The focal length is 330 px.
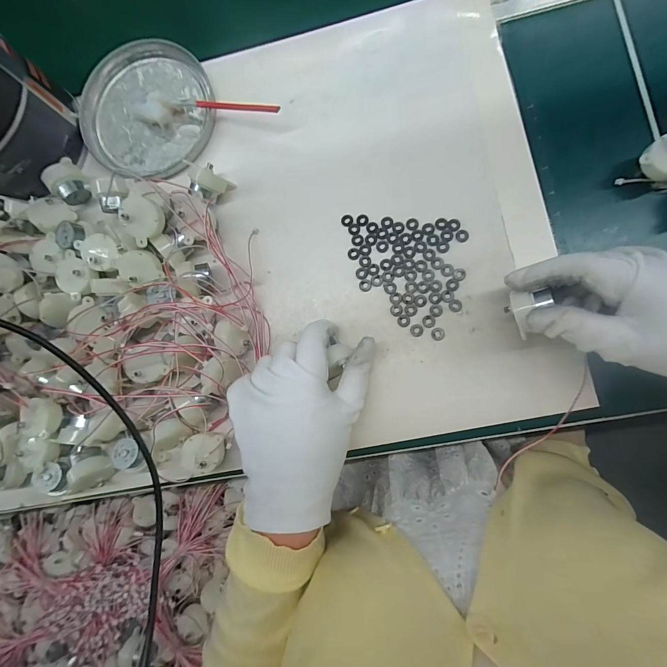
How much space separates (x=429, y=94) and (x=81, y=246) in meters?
0.331

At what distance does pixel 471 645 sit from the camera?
0.522ft

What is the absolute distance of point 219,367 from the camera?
0.269 metres

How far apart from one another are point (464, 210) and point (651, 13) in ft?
0.730

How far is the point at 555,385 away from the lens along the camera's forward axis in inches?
10.53

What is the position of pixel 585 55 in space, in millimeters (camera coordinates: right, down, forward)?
(212, -234, 281)

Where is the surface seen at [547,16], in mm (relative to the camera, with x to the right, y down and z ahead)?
(184, -272, 287)

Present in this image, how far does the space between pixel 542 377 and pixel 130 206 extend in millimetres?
357

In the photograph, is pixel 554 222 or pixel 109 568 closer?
pixel 554 222

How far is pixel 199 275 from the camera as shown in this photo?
0.932 feet

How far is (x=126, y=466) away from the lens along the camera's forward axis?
271mm

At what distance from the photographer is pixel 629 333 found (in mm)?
202

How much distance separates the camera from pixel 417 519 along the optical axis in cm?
24.4

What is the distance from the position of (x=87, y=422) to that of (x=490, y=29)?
48.3 centimetres

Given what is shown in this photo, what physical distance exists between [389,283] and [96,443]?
288 mm

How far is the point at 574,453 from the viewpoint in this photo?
0.408m

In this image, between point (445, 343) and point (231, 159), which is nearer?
point (445, 343)

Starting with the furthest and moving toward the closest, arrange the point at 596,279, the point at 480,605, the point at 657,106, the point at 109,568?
the point at 109,568 → the point at 657,106 → the point at 596,279 → the point at 480,605

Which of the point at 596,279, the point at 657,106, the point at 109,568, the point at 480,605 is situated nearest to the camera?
the point at 480,605

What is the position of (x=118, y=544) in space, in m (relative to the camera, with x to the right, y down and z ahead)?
(-0.251, 0.247, 0.392)

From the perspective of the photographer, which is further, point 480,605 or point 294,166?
point 294,166

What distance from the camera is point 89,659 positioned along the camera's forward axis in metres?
0.370

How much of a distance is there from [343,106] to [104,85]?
240mm
